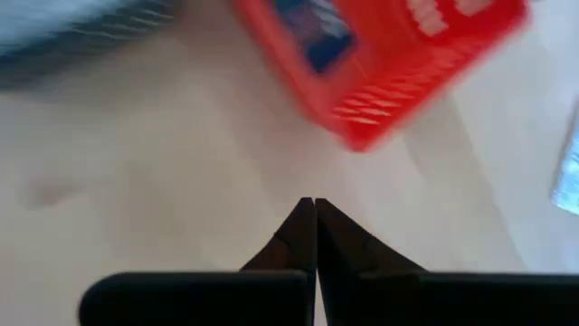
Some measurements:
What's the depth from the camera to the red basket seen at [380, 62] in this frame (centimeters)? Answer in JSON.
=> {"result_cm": 17}
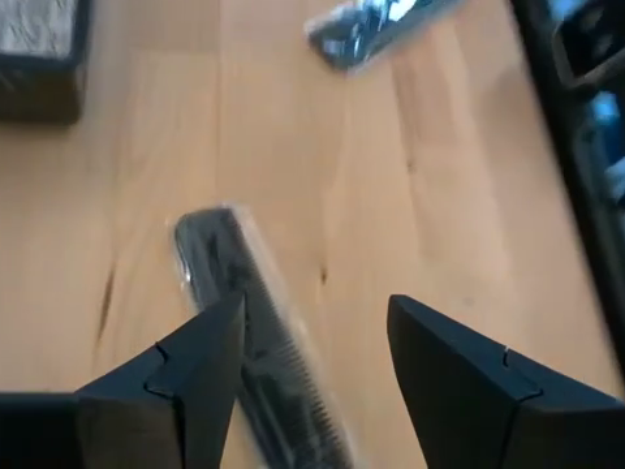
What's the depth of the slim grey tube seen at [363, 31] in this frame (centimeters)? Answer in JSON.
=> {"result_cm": 24}
